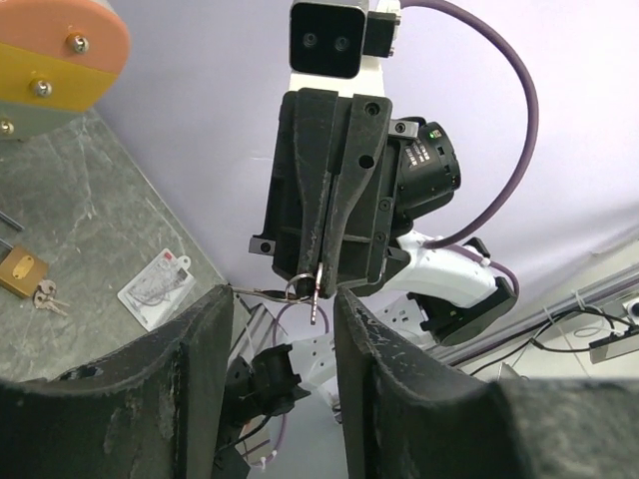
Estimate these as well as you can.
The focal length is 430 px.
The distance between the lens and the point at (18, 125) is 536 millimetres.
The actual distance between the point at (82, 160) and the point at (140, 203) is close to 120 millimetres.
The point at (140, 203) sits 769 millimetres from the camera.
In the real scene, the point at (18, 125) and the point at (90, 237) are separated by 175 millimetres, point to point.
